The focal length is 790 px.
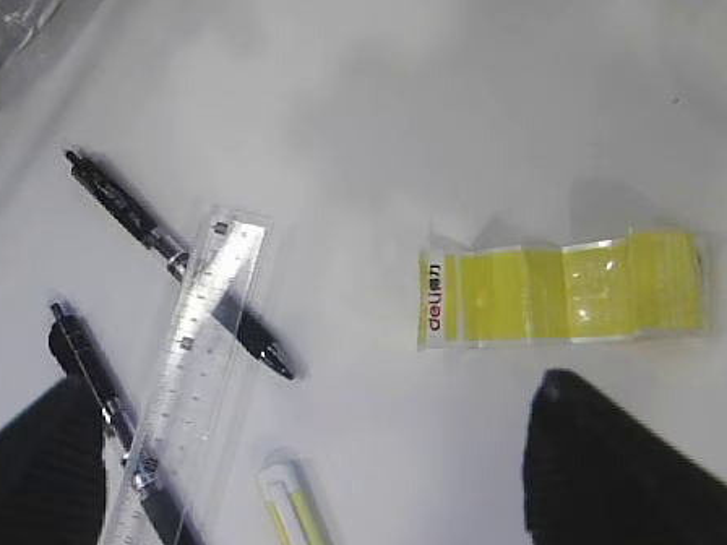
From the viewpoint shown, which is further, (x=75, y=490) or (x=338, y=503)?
(x=338, y=503)

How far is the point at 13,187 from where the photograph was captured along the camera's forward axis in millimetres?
370

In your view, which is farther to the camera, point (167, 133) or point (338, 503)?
point (167, 133)

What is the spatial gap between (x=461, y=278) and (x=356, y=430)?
0.075m

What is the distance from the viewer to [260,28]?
0.359m

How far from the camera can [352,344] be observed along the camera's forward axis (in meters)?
0.331

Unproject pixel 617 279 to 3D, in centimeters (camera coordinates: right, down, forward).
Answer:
(9.4, 0.2, 30.5)

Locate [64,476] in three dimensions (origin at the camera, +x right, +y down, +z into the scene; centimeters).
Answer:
(-3.8, 2.6, 10.1)

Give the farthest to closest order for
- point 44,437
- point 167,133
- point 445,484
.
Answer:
point 167,133 → point 445,484 → point 44,437

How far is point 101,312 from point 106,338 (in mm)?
12

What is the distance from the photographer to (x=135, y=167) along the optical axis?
1.182ft

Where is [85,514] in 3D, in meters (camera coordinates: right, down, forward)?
(-0.038, 0.033, 0.110)

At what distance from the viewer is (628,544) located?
90 mm

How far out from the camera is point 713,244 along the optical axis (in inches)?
12.32

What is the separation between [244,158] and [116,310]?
0.089m

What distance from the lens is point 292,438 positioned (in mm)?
331

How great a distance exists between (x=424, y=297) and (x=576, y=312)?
0.192ft

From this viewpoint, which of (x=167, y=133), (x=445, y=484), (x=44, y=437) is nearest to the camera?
(x=44, y=437)

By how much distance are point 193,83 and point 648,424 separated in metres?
0.239

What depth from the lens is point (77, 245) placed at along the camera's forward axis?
360 millimetres

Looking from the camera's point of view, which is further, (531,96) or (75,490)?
(531,96)

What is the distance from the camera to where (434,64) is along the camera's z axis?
1.121ft

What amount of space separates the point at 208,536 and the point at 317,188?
0.151 meters
